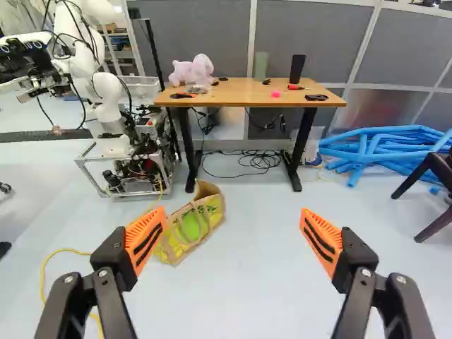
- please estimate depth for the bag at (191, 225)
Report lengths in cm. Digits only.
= 95.5
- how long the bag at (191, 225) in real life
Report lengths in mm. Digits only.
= 498
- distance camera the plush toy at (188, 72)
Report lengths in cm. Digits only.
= 108.5
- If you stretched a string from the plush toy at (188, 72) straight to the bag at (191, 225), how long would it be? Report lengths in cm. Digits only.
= 96.3
